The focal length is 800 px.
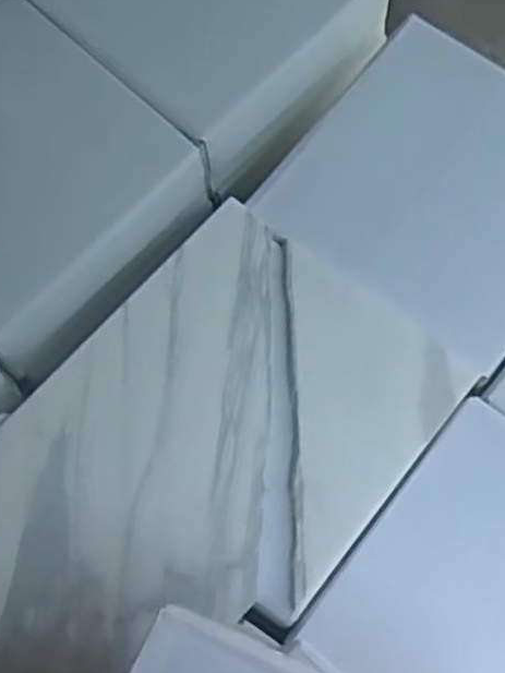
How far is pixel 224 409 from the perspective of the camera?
787 mm

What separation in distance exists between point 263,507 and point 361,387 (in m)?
0.157

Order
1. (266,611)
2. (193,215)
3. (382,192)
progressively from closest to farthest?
(266,611) → (382,192) → (193,215)

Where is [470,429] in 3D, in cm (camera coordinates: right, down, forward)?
(21.7, 9.3, 78.8)

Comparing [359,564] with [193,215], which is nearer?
[359,564]

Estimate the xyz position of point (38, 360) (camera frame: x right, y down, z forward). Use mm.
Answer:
(-247, 30, 929)

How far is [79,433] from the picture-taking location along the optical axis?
0.781 metres

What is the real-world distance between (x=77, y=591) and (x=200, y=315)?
0.301 meters

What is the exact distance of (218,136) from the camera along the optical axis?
966mm

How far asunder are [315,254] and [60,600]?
1.422 feet

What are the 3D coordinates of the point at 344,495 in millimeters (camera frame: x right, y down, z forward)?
(89, 155, 762)

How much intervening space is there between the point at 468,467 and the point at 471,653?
18.1cm

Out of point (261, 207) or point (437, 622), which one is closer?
point (437, 622)

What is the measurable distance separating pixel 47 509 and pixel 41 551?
1.59 inches

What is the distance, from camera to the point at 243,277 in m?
0.845

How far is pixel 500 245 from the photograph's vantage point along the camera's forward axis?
2.826 ft

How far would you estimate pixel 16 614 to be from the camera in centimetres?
70.4

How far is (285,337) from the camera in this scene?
2.698ft

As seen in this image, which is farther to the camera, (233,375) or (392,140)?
(392,140)

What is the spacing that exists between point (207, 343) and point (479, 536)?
0.332 meters

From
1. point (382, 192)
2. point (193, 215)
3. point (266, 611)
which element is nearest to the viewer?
point (266, 611)

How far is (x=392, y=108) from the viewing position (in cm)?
91.0

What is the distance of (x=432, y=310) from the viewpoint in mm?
835
